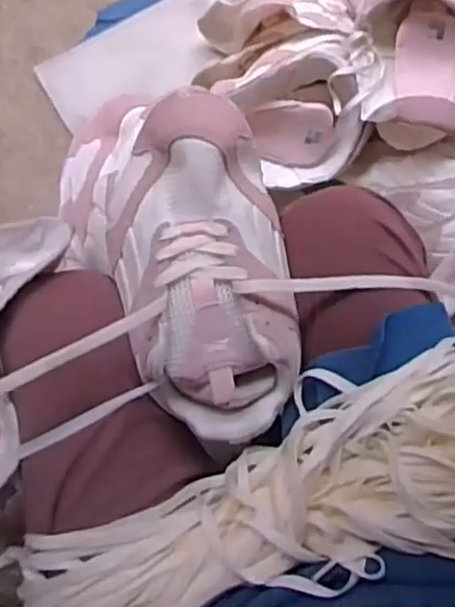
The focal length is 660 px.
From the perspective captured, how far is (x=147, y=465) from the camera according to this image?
1.583ft

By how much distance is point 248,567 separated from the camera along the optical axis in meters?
0.458

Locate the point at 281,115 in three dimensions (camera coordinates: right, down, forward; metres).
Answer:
(0.067, -0.232, 0.799)

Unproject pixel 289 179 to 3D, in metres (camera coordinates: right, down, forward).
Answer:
(0.082, -0.165, 0.861)

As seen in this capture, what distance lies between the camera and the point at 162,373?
0.462m

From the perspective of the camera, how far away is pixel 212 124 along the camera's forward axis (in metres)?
0.445

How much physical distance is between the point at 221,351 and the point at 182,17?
0.762 m

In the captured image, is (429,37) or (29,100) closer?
(429,37)

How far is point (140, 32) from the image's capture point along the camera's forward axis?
3.398 ft

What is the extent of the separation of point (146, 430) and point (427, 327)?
0.216m

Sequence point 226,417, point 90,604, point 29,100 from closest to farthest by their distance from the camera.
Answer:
point 90,604, point 226,417, point 29,100

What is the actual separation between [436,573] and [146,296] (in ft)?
0.888

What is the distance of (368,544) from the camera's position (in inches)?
17.88

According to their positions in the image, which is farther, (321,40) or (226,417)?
(321,40)

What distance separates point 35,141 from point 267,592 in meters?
0.791

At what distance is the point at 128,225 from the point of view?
484 millimetres

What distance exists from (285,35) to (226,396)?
2.063 ft

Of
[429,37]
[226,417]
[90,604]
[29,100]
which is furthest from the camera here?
[29,100]

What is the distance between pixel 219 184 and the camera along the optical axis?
0.452 m

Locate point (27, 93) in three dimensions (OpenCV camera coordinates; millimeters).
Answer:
(-315, -333, 1047)

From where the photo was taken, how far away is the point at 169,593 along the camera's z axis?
0.448 m

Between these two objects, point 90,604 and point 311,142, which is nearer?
point 90,604

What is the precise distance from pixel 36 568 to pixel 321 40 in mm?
707
